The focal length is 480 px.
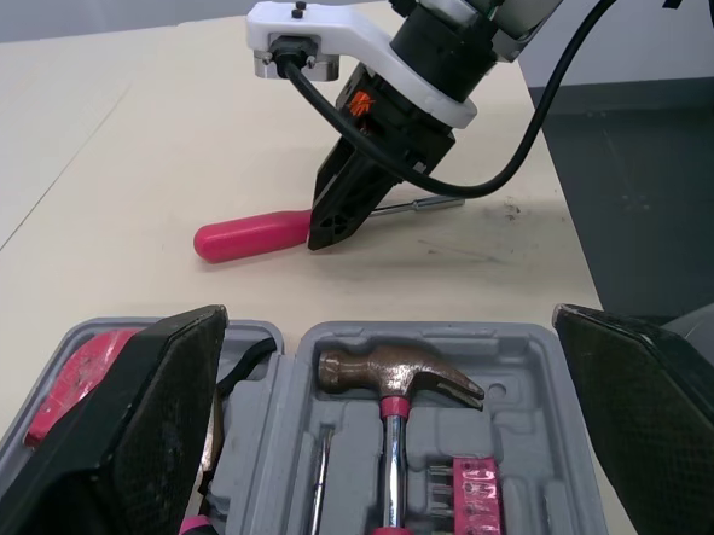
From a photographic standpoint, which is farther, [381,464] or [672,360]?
[381,464]

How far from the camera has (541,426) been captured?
19.5cm

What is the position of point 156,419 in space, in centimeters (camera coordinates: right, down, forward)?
(-2.7, 2.1, 6.5)

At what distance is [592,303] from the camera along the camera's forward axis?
249 mm

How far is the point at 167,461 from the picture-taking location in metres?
0.07

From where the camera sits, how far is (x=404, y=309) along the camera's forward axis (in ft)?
0.85

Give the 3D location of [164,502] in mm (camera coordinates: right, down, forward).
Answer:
(-27, 34, 67)

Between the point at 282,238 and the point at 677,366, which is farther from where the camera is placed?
the point at 282,238

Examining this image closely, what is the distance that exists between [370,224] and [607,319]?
0.23m

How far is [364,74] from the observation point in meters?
0.23

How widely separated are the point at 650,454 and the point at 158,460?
7.1 centimetres

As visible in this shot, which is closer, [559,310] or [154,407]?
[154,407]

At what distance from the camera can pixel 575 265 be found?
0.27 meters

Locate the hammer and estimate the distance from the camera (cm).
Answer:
[388, 377], 20.8 cm

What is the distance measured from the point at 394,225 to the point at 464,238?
4.5cm

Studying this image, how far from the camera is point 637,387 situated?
0.07m

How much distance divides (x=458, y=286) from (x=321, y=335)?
8.7 cm

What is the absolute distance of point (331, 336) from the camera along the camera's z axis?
225 millimetres
